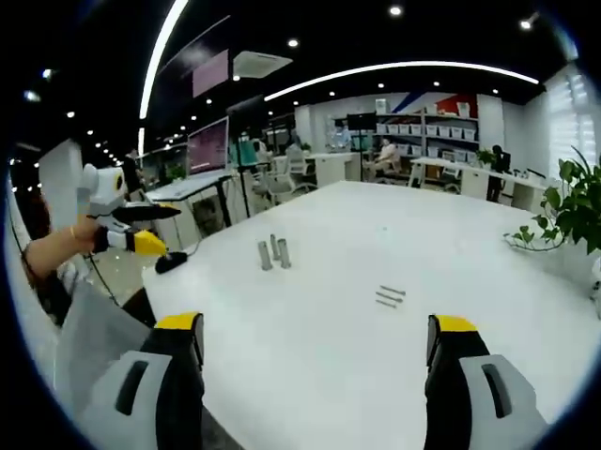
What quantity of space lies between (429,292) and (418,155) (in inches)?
205.57

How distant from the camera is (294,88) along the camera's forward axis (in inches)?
171.86

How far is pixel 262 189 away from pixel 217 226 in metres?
0.76

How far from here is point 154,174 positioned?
389.4 centimetres

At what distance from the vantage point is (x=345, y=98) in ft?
16.96

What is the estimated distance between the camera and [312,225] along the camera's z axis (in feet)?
2.05

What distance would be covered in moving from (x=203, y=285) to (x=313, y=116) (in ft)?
22.41

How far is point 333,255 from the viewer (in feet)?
1.49

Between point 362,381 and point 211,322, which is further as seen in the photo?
point 211,322

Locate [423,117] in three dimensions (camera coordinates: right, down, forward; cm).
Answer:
(283.4, -280.7, 382.4)

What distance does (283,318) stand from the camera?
294 millimetres

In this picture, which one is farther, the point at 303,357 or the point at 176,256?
the point at 176,256

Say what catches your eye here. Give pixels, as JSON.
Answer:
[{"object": "metal pins", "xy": [274, 250]}]

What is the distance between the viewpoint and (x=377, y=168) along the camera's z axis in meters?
3.96

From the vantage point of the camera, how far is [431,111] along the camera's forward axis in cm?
362.6

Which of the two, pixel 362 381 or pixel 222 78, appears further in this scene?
pixel 222 78

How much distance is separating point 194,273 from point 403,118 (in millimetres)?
5651

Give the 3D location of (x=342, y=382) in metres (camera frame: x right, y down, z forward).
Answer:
(0.039, 0.183, 0.184)
